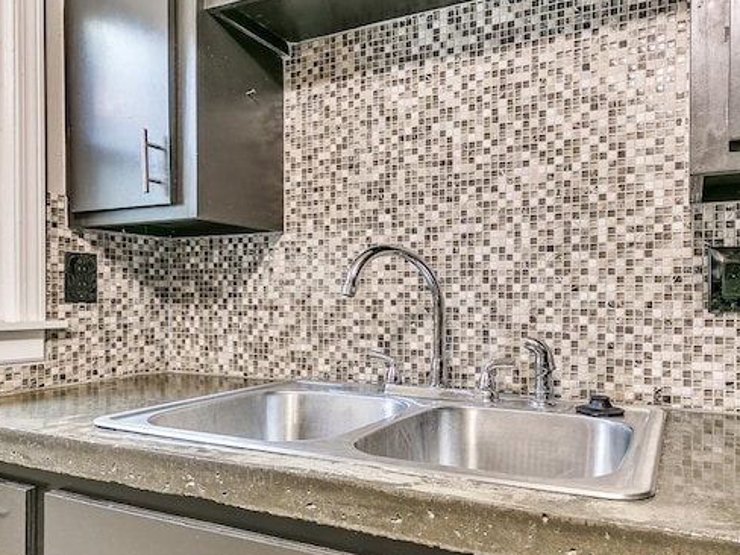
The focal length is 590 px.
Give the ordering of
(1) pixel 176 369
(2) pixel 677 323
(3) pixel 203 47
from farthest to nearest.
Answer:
(1) pixel 176 369, (3) pixel 203 47, (2) pixel 677 323

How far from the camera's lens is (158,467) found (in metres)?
0.82

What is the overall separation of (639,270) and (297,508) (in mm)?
827

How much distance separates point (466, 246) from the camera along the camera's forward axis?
52.2 inches

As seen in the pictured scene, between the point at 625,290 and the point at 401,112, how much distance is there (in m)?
0.66

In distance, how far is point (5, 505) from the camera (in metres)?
0.97

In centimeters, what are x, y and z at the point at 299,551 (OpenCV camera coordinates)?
(-9, 34, 71)

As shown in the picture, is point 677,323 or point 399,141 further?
point 399,141

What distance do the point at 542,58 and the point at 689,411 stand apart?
0.78 meters

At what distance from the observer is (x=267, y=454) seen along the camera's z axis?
805mm

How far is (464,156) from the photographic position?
1.34m

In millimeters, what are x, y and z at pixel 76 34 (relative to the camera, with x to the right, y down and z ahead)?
(-724, -599, 1500)

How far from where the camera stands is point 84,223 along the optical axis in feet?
4.92

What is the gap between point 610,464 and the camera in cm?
98

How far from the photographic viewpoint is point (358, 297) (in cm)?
146

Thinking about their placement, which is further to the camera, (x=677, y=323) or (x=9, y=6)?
(x=9, y=6)

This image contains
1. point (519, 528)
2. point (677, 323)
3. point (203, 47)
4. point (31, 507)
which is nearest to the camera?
point (519, 528)

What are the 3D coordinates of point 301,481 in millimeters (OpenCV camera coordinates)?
(-86, 254, 719)

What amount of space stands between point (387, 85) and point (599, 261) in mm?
657

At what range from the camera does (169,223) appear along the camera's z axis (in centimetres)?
149

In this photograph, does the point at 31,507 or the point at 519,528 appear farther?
the point at 31,507

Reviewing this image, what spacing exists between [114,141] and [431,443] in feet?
3.35

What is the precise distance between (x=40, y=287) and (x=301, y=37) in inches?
35.4
